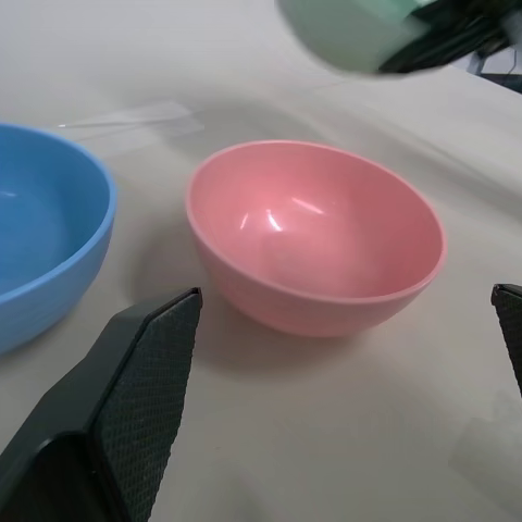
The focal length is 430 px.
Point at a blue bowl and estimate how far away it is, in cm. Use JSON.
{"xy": [21, 227], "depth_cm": 22.8}
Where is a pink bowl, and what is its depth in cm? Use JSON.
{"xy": [314, 234], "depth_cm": 28.8}
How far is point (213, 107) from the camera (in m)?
0.416
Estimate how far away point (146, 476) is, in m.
0.069
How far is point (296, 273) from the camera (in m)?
0.264
